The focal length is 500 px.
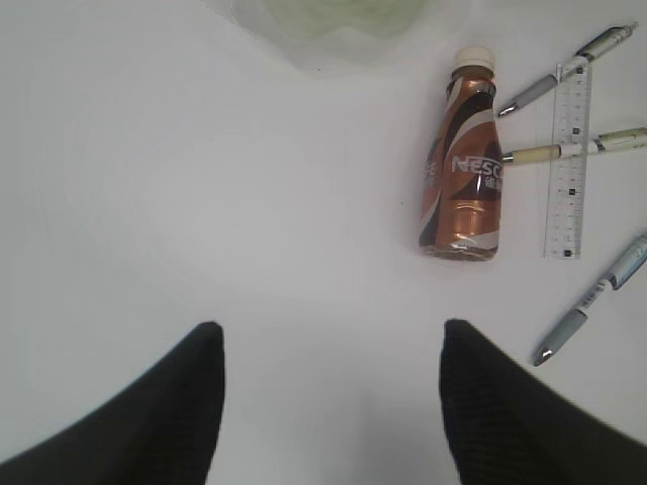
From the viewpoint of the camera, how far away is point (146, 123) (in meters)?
0.415

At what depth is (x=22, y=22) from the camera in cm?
42.8

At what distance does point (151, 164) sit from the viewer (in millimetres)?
410

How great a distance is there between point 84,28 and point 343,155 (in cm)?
24.6

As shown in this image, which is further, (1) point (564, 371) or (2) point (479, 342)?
(1) point (564, 371)

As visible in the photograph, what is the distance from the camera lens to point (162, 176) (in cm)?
40.8

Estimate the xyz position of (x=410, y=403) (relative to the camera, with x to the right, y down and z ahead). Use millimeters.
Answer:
(66, 136, 383)

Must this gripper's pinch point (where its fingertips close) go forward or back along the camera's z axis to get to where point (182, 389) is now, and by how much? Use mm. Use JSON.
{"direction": "back", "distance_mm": 32}

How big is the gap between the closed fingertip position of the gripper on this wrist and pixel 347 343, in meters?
0.276

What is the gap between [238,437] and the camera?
37.9cm

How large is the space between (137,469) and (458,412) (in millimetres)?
66

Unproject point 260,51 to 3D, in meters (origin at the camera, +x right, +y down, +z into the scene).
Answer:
(-0.055, -0.150, 0.426)

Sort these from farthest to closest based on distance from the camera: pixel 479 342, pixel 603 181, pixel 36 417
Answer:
pixel 603 181, pixel 36 417, pixel 479 342

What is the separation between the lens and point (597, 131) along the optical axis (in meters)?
0.418

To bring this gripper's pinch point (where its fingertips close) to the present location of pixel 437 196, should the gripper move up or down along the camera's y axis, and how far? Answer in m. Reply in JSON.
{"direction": "up", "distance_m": 0.053}

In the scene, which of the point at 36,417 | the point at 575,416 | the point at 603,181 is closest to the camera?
the point at 575,416

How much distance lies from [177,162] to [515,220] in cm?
28.0

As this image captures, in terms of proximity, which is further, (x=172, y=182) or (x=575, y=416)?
(x=172, y=182)

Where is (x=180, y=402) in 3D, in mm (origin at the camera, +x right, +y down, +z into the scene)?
(-25, 31, 88)

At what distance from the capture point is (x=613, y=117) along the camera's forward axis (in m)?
0.419

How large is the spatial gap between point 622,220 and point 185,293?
0.356 m

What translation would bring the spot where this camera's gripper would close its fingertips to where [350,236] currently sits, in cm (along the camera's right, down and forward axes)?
(1.8, -2.3, 28.2)

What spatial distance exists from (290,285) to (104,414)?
1.042ft

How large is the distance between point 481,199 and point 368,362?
0.151 meters

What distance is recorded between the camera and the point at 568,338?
0.386m

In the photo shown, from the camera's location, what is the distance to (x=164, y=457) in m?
0.080

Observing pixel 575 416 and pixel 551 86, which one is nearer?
pixel 575 416
